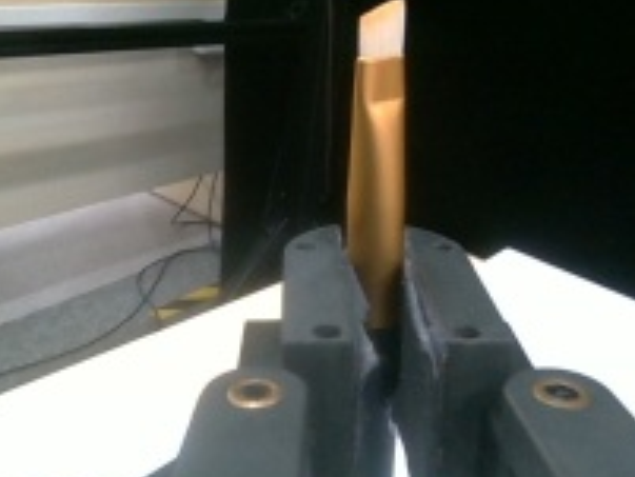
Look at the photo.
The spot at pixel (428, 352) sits 0.3 feet from the camera.
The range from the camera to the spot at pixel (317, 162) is 5.1 feet.
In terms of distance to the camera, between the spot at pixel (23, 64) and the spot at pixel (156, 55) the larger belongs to the spot at pixel (156, 55).
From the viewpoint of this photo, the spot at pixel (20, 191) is 4.9 feet away.
